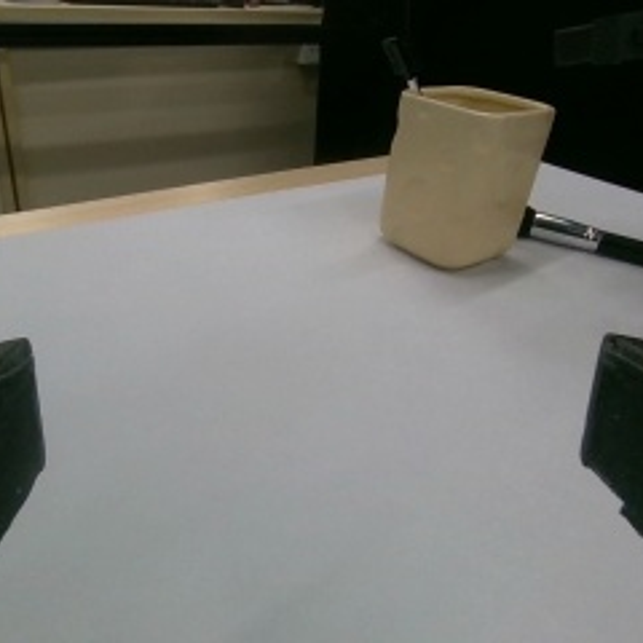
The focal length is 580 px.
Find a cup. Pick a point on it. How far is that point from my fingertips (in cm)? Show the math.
Where the fingertips would meet: pixel (308, 355), depth ≈ 11.2 cm
Cup: pixel (470, 140), depth ≈ 35.6 cm
Ahead = object depth - fingertip depth = 35.6 - 11.2 = 24.4 cm
Right of the fingertips ≈ 12.3 cm
Down from the fingertips ≈ -11.8 cm
Total distance = sqrt(ahead^2 + right^2 + down^2) = sqrt(24.4^2 + 12.3^2 + (-11.8)^2) = 29.8 cm
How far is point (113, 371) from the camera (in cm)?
28.8
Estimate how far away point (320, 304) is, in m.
0.359
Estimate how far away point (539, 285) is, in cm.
40.0
